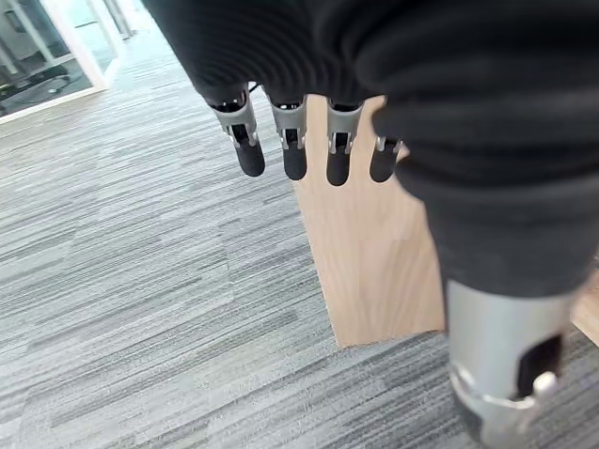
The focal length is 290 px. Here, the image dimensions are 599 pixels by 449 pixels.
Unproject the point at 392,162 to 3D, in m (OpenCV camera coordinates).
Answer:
(0.048, -0.031, 0.153)

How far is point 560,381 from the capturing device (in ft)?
1.346

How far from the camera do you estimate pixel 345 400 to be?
0.430 m

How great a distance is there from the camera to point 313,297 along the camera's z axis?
0.568 meters

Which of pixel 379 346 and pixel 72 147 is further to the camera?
pixel 72 147

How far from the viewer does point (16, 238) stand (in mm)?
931

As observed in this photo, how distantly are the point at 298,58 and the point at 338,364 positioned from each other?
0.480m

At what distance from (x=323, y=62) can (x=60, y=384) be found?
734 mm

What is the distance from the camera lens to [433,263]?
0.368m

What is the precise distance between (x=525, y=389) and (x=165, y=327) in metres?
0.636

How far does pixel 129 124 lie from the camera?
4.569ft

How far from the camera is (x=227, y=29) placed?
0.222 ft

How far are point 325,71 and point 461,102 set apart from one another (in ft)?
0.131

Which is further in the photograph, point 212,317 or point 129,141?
point 129,141

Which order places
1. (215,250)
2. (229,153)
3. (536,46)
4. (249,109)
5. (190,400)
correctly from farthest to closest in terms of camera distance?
(229,153) > (215,250) > (190,400) > (249,109) > (536,46)

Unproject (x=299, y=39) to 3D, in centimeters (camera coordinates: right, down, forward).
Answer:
(0.0, -4.1, 6.9)

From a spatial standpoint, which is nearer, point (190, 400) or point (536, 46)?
point (536, 46)

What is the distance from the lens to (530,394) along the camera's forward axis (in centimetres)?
6.8

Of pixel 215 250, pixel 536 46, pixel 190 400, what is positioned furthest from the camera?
pixel 215 250

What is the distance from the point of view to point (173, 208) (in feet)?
2.952

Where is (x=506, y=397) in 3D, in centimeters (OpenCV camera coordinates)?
(5.1, 4.3, 6.9)

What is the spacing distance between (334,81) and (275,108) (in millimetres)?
70

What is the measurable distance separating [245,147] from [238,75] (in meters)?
0.069
